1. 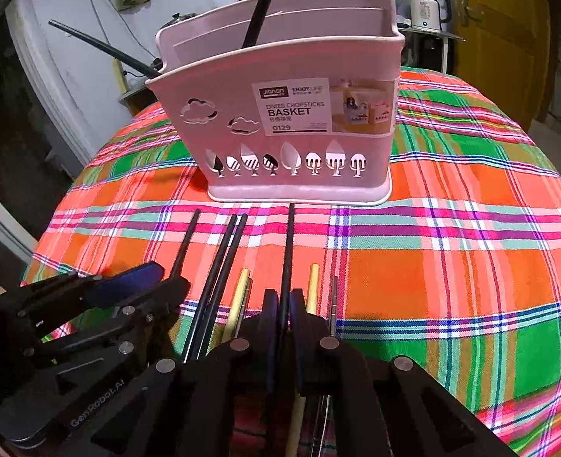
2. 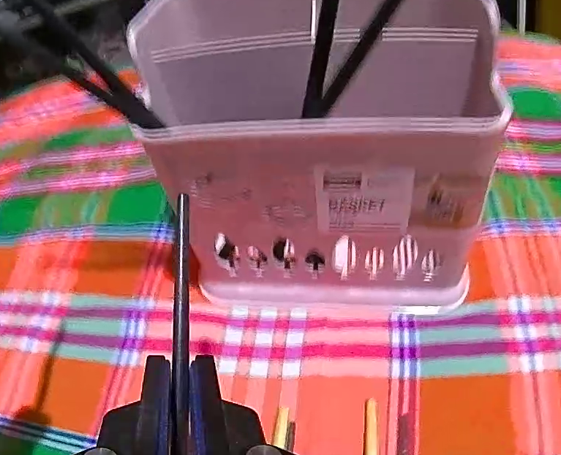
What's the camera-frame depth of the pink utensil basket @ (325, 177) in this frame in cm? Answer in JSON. {"value_cm": 16.8}
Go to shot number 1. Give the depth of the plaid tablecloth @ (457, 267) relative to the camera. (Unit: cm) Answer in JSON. {"value_cm": 11.0}
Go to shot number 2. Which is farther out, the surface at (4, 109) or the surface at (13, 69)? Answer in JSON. {"value": "surface at (13, 69)"}
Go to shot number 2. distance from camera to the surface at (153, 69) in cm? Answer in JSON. {"value_cm": 18.3}
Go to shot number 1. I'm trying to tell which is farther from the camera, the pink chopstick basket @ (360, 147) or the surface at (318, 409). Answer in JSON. {"value": "pink chopstick basket @ (360, 147)"}
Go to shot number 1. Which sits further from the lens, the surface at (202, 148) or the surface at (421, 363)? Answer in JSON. {"value": "surface at (202, 148)"}
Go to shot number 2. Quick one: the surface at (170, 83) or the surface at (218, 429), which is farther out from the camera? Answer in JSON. {"value": "surface at (170, 83)"}
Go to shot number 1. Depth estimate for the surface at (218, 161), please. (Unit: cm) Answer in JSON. {"value_cm": 15.9}
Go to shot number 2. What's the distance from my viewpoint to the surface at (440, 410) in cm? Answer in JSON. {"value_cm": 17.9}
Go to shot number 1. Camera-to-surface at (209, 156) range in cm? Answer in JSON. {"value_cm": 15.7}
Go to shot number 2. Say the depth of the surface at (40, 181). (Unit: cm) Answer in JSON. {"value_cm": 33.9}
